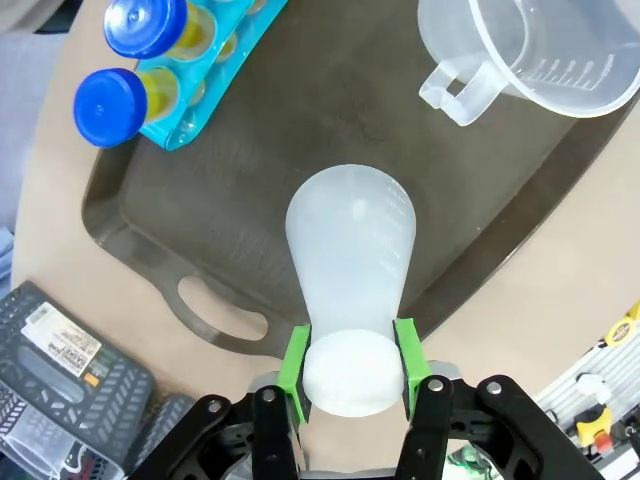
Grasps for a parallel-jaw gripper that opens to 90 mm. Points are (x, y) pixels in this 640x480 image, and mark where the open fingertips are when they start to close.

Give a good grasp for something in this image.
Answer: [[128, 46], [147, 155]]

